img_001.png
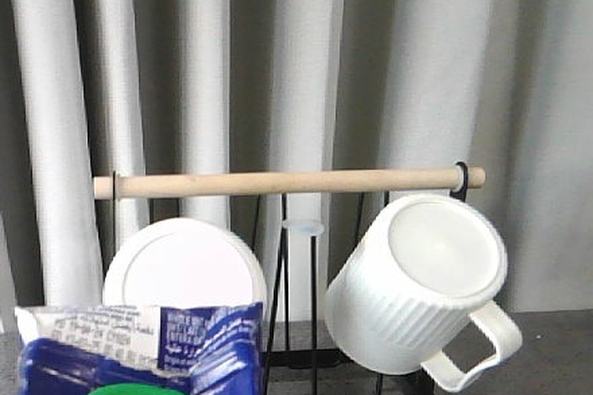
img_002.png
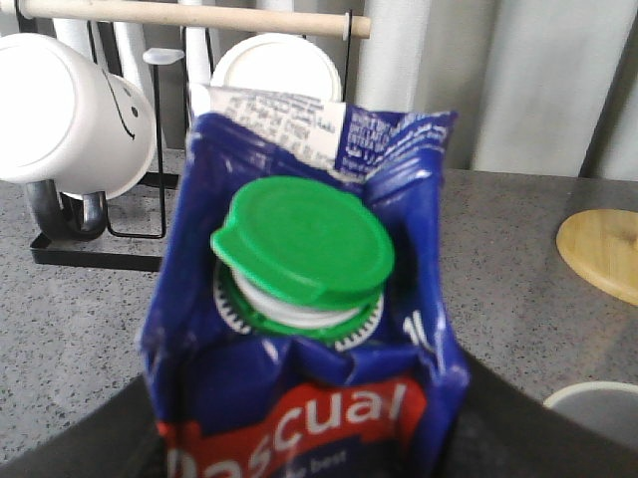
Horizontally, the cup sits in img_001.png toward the right.
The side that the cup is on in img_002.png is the left.
